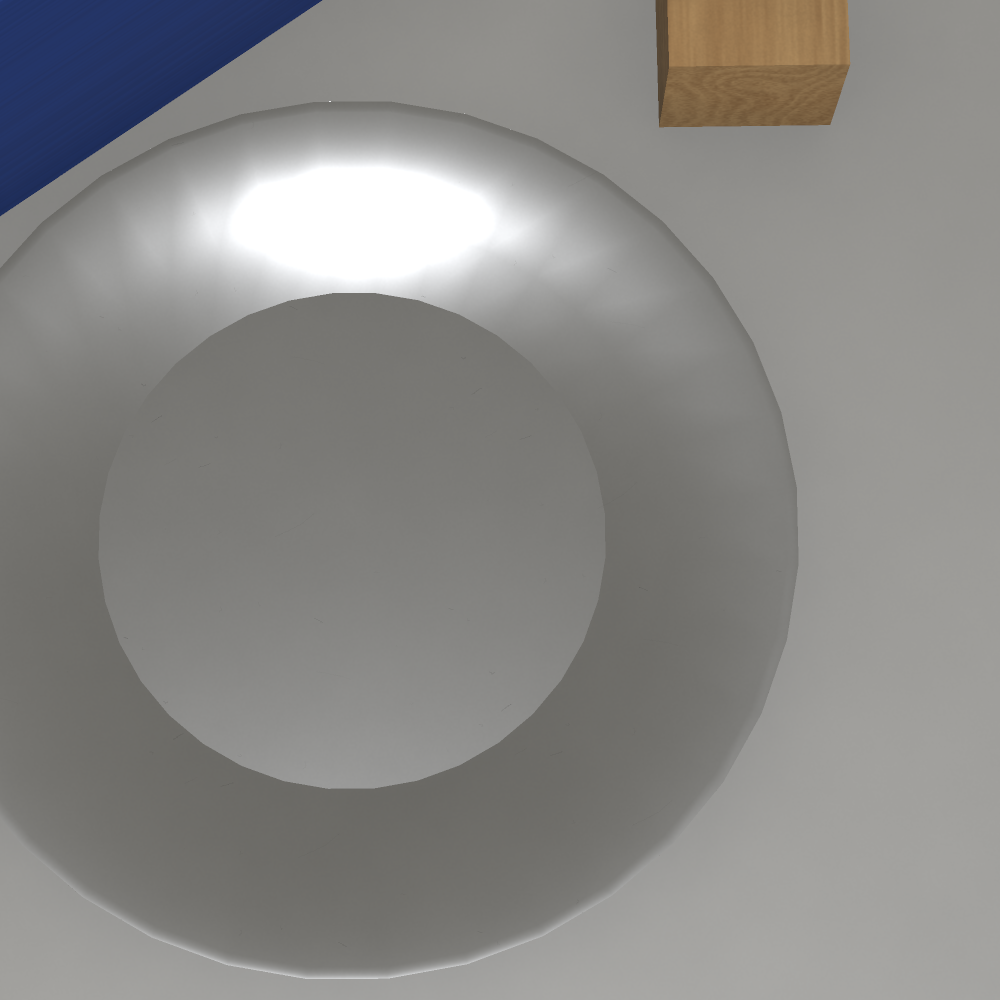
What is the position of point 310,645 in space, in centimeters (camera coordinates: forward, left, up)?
(78.5, 4.9, -3.8)

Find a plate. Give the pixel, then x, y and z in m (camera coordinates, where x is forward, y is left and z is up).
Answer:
(374, 540), at (0.791, 0.033, -0.011)

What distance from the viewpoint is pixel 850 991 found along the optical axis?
30.35 inches

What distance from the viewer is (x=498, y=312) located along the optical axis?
80.3cm

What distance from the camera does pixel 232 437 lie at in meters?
0.797

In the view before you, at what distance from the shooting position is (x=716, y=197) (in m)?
0.816

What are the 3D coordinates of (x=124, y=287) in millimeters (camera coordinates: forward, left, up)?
(798, 98, 56)

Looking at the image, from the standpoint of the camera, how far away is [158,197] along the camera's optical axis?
2.624 feet

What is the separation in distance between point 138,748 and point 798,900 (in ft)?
0.566

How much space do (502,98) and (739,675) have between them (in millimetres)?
171

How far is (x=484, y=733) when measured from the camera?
780 mm

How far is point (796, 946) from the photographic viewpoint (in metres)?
0.773

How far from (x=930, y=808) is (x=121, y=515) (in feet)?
0.729

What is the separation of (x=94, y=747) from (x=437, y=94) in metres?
0.199

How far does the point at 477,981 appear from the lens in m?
0.771
